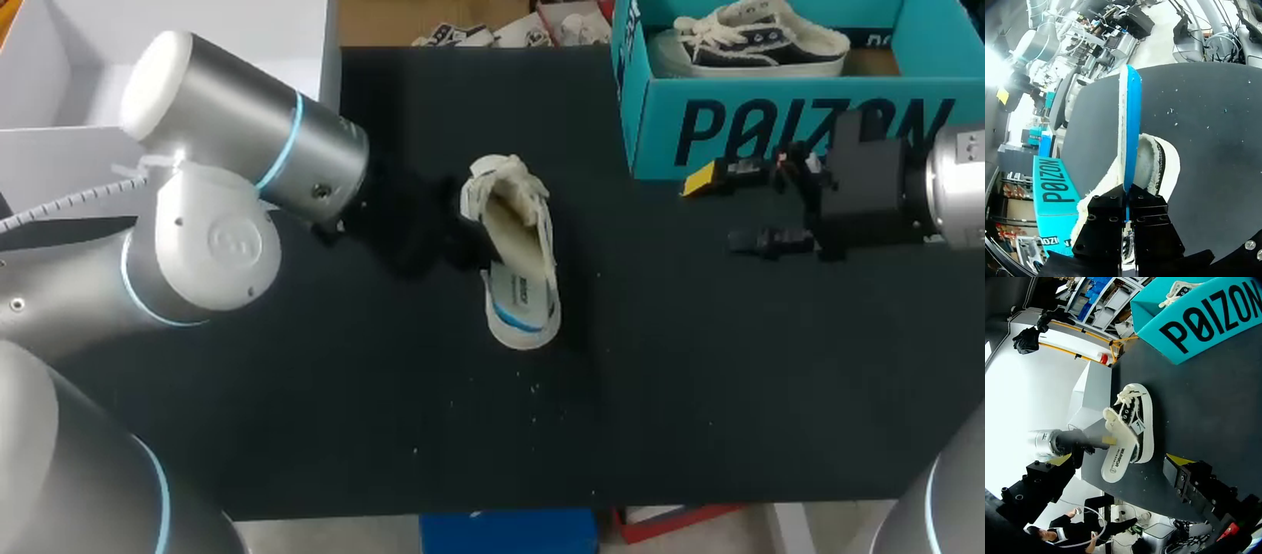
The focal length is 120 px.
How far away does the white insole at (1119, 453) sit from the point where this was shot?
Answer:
301mm
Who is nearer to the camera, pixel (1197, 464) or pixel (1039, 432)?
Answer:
Pixel (1197, 464)
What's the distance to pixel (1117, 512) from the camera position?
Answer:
1373mm
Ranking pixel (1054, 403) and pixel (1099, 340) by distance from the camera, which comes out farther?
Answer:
Pixel (1099, 340)
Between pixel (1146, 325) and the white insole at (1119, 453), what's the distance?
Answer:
304mm
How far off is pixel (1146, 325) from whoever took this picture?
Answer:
197mm
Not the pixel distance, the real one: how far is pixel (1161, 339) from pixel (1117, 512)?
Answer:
1977mm
